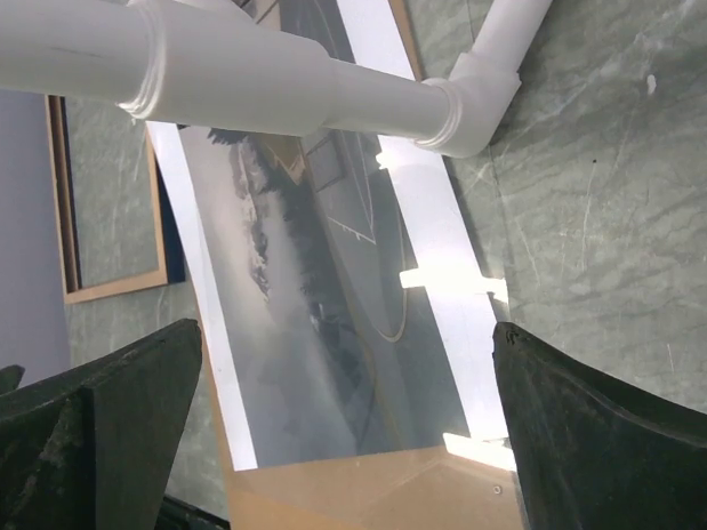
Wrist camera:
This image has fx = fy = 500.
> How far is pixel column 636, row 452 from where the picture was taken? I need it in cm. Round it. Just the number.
7
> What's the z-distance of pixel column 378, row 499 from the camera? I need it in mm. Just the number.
329
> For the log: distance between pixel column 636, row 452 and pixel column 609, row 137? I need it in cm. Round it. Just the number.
19
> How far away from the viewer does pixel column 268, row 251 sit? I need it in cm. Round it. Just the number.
40
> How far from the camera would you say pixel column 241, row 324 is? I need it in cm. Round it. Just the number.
43
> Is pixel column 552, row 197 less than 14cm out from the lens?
nope
